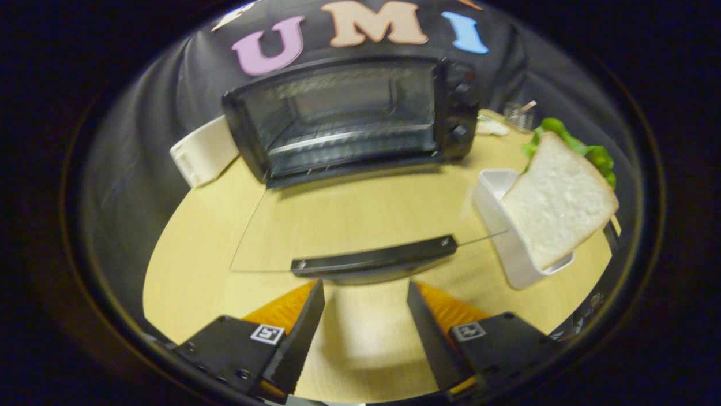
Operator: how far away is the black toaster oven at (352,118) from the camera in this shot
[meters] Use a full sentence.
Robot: The black toaster oven at (352,118) sits 0.370 m from the camera.
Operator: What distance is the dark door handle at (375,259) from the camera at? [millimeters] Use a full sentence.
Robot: The dark door handle at (375,259) lies at roughly 142 mm from the camera.
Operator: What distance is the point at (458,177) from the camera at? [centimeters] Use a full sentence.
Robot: The distance between the lens and the point at (458,177) is 26.3 cm.
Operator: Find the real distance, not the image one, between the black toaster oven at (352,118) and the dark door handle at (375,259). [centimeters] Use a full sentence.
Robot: distance from the black toaster oven at (352,118) to the dark door handle at (375,259) is roughly 34.8 cm
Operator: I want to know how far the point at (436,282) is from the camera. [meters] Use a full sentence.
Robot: Relative to the camera, the point at (436,282) sits at a depth of 0.148 m.
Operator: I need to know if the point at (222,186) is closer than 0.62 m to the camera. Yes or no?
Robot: Yes.
